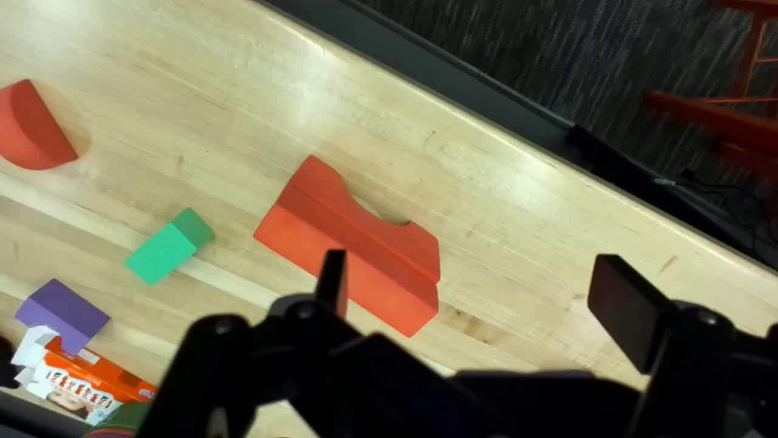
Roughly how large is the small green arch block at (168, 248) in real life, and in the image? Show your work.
Real span ≈ 8.3 cm
Edge pixels: (137, 275), (202, 220)
Apparent span = √((202 - 137)² + (275 - 220)²) = 85 px
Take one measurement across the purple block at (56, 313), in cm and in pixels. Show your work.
Real span ≈ 7.5 cm
Edge pixels: (31, 295), (91, 338)
Apparent span = √((91 - 31)² + (338 - 295)²) = 74 px
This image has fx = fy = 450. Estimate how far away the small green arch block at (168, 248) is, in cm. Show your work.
Distance from the camera = focal length · real span / apparent span = 450 · 8.3 / 85 = 43.9 cm
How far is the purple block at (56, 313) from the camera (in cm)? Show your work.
Distance from the camera = focal length · real span / apparent span = 450 · 7.5 / 74 = 45.6 cm
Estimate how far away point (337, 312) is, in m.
0.12
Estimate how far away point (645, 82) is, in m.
1.28
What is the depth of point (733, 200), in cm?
144.2
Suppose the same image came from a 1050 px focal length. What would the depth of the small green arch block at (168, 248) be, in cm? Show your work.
Distance from the camera = focal length · real span / apparent span = 1050 · 8.3 / 85 = 102.5 cm
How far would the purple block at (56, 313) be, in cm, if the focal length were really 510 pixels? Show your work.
Distance from the camera = focal length · real span / apparent span = 510 · 7.5 / 74 = 51.7 cm
